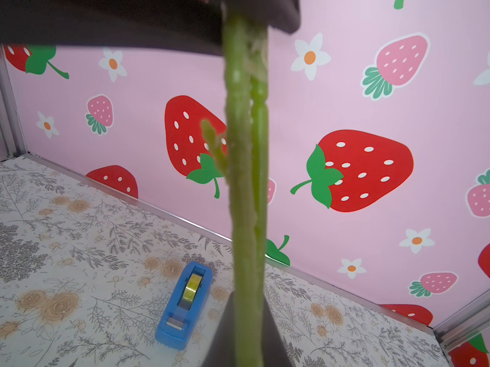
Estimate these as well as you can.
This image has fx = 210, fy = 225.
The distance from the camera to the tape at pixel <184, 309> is 0.35 metres.
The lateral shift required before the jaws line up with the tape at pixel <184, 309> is 0.10 metres to the left.
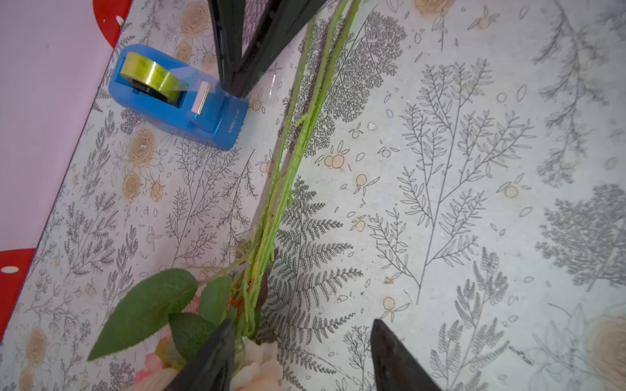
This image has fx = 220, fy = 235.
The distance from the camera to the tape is 0.18 metres.
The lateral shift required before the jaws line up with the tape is 0.12 metres to the left.
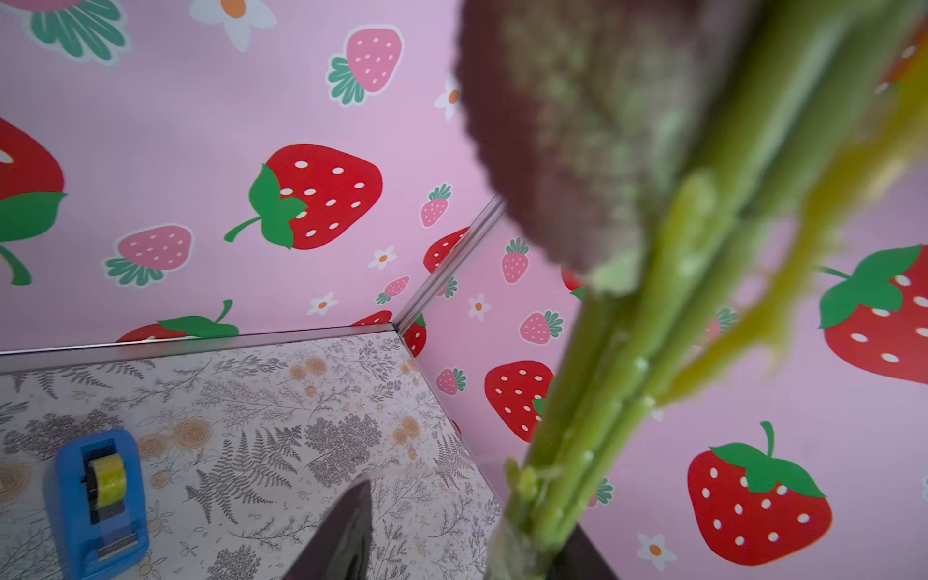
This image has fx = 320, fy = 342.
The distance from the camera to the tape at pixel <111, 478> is 0.30 metres.
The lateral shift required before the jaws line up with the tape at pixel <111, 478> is 0.32 metres to the left.
